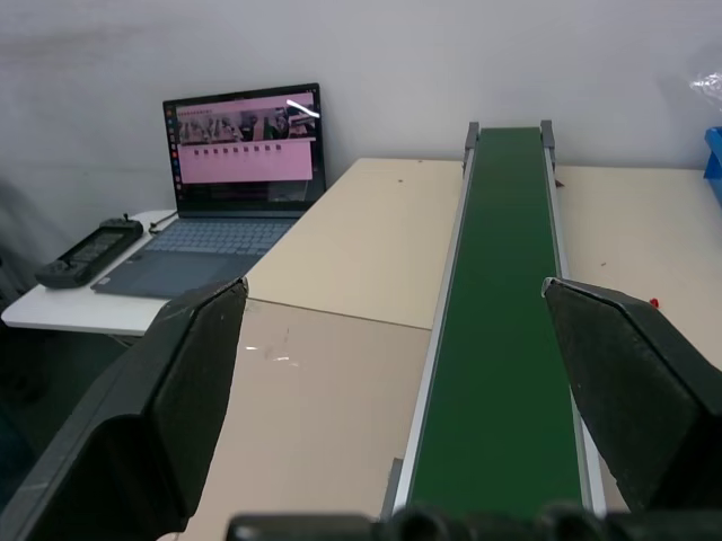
Query: what's the gap in depth from the spot at (461, 324) to the spot at (555, 197)
Round it.
Result: The spot at (555, 197) is farther by 13 cm.
Query: How much extra distance from the camera does the spot at (335, 100) have compared with the spot at (135, 417)? Round it.
Result: Looks like 67 cm.
Query: How much distance separates the camera from the spot at (369, 271)? Round it.
Result: It's 49 cm away.
Query: does the spot at (393, 177) exceed 120 cm in distance from the camera
Result: No.
Query: Along the viewing direction, how far away is the spot at (399, 280)? Round it.
Result: Around 47 cm.
Query: Find the distance between the spot at (135, 417) and the spot at (393, 177). Round it.
Result: It comes to 64 cm.
Query: Checking: how far is the spot at (335, 100) from the spot at (461, 324)? Round it.
Result: Roughly 54 cm.
